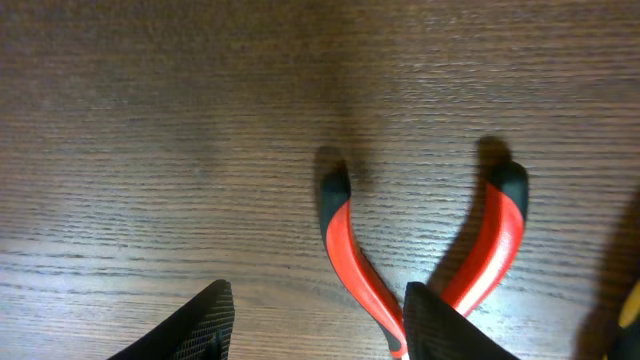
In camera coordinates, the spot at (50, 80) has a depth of 0.118 m.
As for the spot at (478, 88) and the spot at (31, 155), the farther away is the spot at (31, 155).
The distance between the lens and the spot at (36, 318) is 0.162 m.
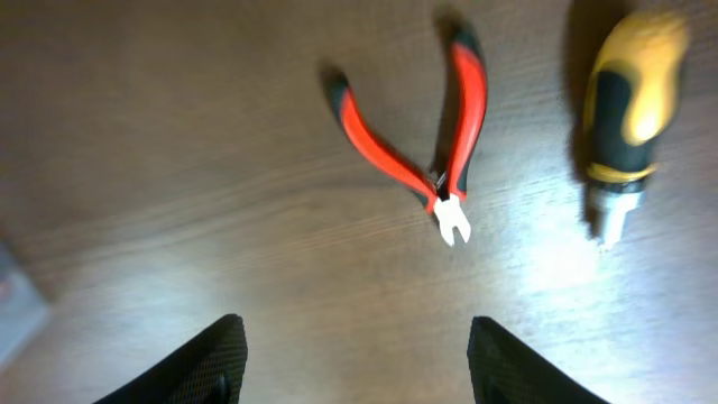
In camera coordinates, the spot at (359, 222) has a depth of 0.208 m.
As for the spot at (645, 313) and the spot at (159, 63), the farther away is the spot at (645, 313).
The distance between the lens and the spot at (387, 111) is 0.177 m.
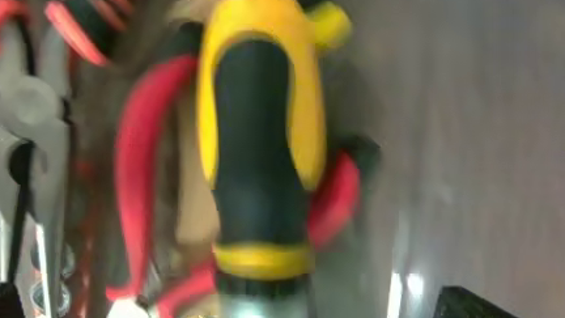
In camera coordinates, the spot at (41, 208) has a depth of 0.107 m.
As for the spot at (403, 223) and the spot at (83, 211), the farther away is the spot at (403, 223).
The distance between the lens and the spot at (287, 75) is 0.103 m.
